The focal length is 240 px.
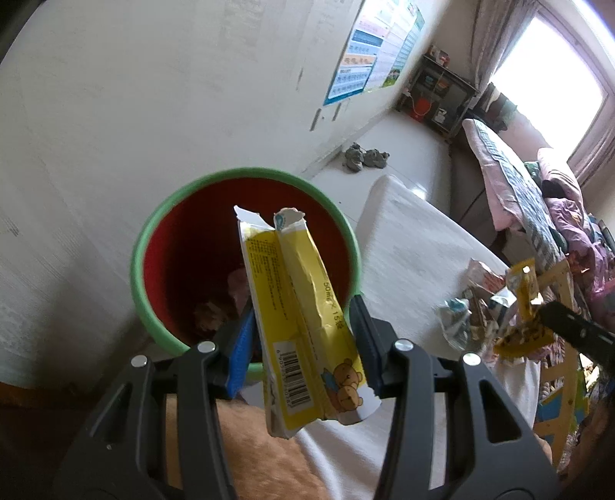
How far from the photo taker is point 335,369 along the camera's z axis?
0.088 meters

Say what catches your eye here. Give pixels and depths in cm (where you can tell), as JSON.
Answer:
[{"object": "torn yellow carton", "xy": [304, 319], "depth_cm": 10.4}, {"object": "wooden chair", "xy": [565, 279]}, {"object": "tan fluffy cushion", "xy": [261, 462]}, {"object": "green bin", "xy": [154, 215], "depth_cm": 22.0}, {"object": "bed", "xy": [519, 181]}]

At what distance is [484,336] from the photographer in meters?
0.240

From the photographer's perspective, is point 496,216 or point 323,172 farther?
point 323,172

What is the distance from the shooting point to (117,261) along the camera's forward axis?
303 millimetres

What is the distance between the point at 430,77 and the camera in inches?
72.29

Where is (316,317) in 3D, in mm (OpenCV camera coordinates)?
(4, 33, 100)

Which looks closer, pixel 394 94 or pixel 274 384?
pixel 274 384

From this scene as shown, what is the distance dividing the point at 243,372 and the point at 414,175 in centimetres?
151.6

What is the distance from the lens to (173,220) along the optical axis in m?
0.251

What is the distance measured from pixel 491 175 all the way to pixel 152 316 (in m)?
1.243

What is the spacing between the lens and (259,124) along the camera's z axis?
0.456 meters

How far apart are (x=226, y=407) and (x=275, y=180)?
258 mm

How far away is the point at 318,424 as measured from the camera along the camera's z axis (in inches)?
6.76

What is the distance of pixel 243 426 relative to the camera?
126 millimetres

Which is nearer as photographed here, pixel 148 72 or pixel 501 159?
pixel 148 72

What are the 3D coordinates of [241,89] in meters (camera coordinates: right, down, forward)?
(-0.111, -0.262, 0.336)

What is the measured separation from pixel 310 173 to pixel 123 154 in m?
0.841
